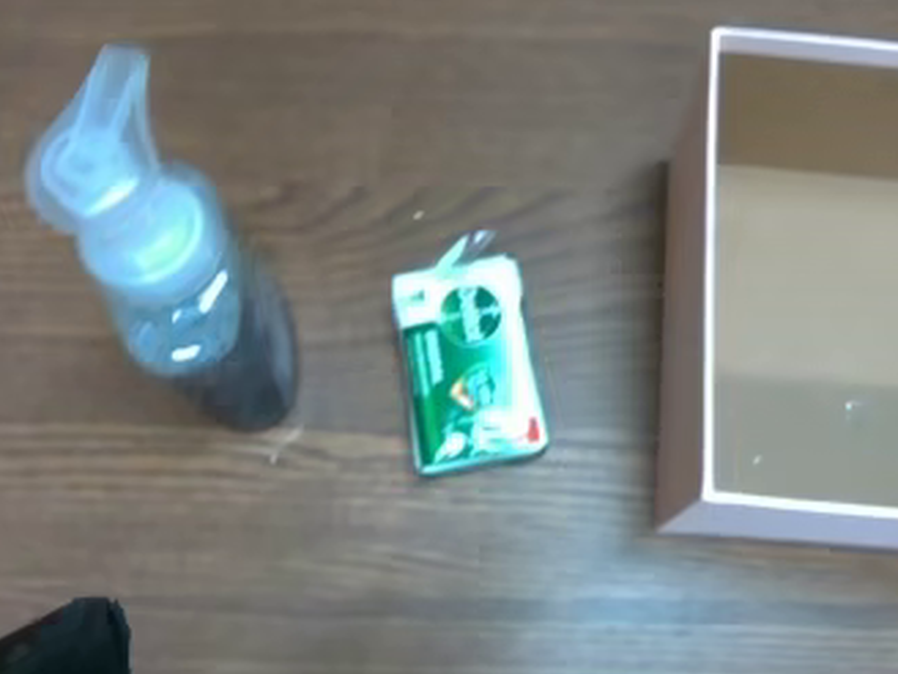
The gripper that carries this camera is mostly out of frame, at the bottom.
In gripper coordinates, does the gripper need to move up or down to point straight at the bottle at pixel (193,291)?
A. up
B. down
B
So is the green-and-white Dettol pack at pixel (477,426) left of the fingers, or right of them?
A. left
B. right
A
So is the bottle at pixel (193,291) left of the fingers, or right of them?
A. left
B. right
A
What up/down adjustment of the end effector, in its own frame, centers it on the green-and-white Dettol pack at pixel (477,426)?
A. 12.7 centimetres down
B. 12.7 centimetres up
A
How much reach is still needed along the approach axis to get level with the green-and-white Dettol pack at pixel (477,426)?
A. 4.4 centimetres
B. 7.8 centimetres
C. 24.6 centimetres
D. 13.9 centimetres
C
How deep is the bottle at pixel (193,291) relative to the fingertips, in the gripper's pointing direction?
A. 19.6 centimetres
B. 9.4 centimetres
A
